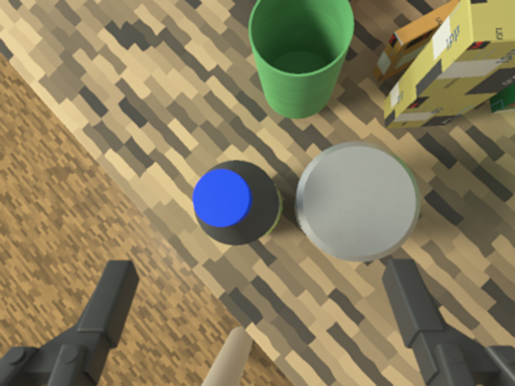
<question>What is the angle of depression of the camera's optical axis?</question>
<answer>~82 degrees</answer>
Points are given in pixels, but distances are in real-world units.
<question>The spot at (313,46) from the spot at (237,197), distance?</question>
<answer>~20.2 centimetres</answer>
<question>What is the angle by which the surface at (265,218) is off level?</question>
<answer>~62 degrees</answer>
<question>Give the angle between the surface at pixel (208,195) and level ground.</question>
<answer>~0 degrees</answer>
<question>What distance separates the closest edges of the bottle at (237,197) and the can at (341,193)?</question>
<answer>~1.1 centimetres</answer>
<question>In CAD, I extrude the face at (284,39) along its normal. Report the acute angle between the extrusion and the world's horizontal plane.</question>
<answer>~1 degree</answer>
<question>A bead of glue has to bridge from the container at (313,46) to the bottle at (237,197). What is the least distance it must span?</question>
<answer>~6.4 centimetres</answer>
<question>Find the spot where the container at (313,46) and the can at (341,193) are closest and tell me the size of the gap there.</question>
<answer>~5.1 centimetres</answer>
